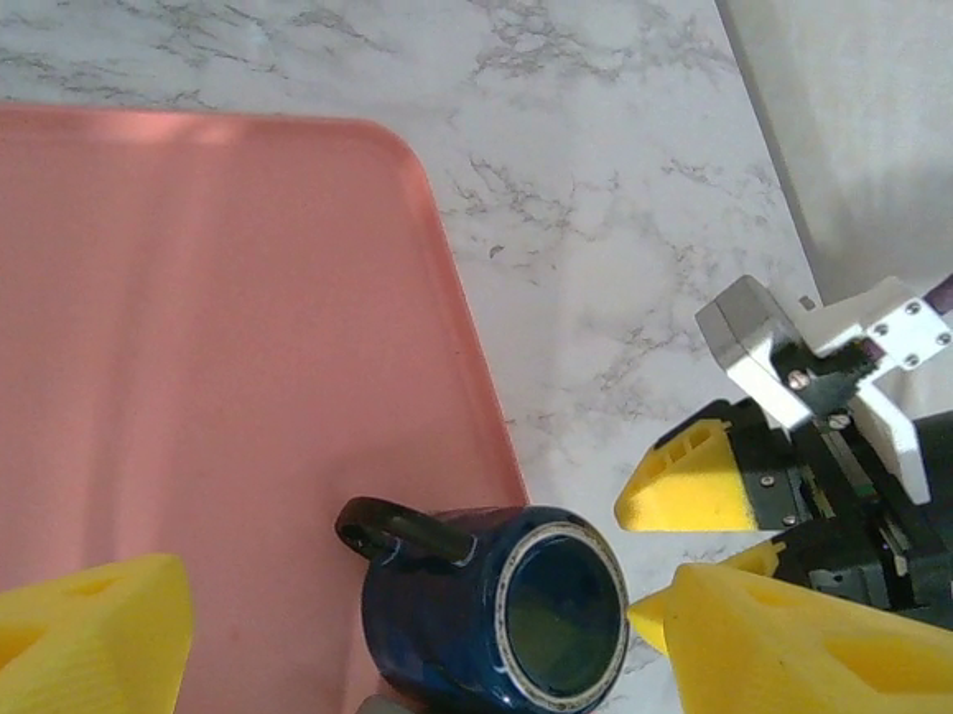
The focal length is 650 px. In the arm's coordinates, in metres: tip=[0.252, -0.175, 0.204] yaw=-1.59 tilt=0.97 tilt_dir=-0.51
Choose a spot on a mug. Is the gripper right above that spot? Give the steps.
Mug: at (494, 609)
Going straight down, the gripper lands at: (150, 586)
Error right in the picture ~ 0.100 m
Error up in the picture ~ -0.006 m
Picture right, in the arm's axes = (cos(yaw), sin(yaw)) = (cos(-1.59), sin(-1.59)) = (-0.019, -1.000)
Picture up, in the arm's axes = (-sin(yaw), cos(yaw)) = (1.000, -0.019)
Move = error right * picture right + error up * picture up = 0.100 * (-0.019, -1.000) + (-0.006) * (1.000, -0.019) = (-0.008, -0.100) m
New position = tip + move = (0.252, -0.175) + (-0.008, -0.100) = (0.244, -0.275) m
Distance to move = sqrt((-0.008)**2 + (-0.100)**2) = 0.100 m
Lined up (within 0.02 m)? 0.100 >= 0.02, so no
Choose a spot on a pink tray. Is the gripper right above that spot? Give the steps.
Pink tray: at (186, 329)
Going straight down, the gripper lands at: (150, 586)
Error right in the picture ~ 0.001 m
Error up in the picture ~ 0.106 m
Picture right, in the arm's axes = (cos(yaw), sin(yaw)) = (cos(-1.59), sin(-1.59)) = (-0.019, -1.000)
Picture up, in the arm's axes = (-sin(yaw), cos(yaw)) = (1.000, -0.019)
Move = error right * picture right + error up * picture up = 0.001 * (-0.019, -1.000) + 0.106 * (1.000, -0.019) = (0.106, -0.003) m
New position = tip + move = (0.252, -0.175) + (0.106, -0.003) = (0.358, -0.178) m
Distance to move = sqrt(0.106**2 + (-0.003)**2) = 0.106 m
Lined up (within 0.02 m)? 0.106 >= 0.02, so no
